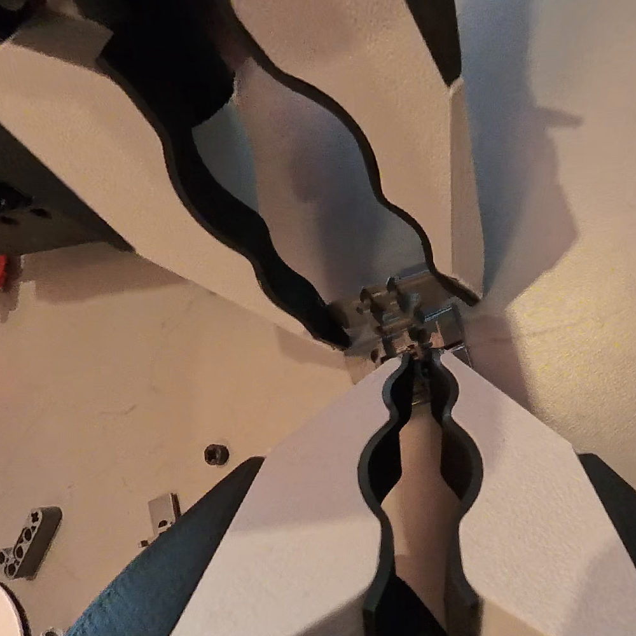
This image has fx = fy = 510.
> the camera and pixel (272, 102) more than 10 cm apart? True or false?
True.
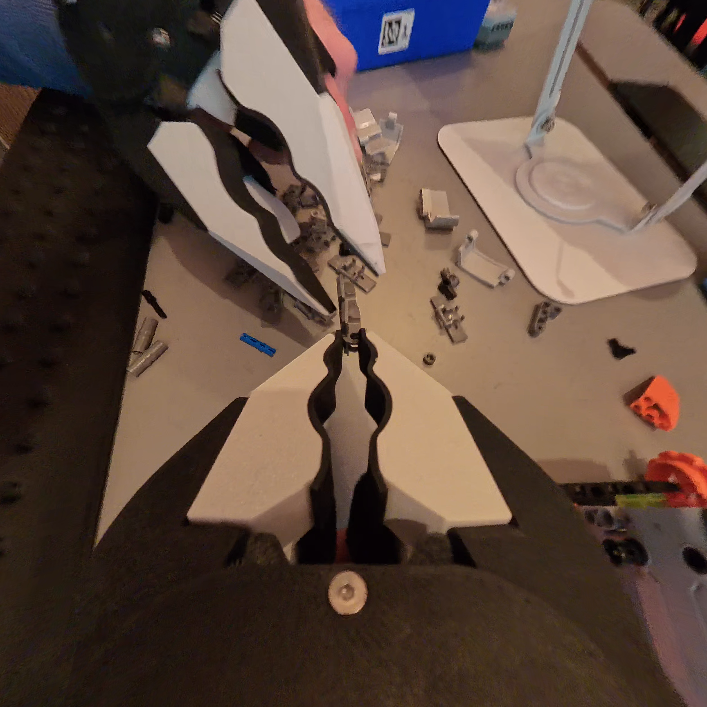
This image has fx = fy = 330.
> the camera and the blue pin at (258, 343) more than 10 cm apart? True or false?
True.
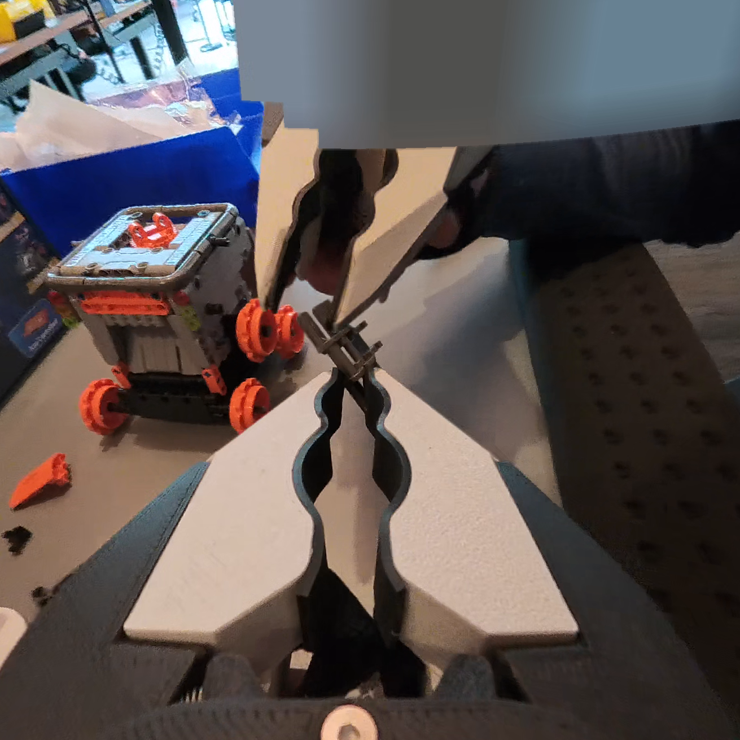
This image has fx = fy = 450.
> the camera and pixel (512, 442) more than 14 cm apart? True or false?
True.
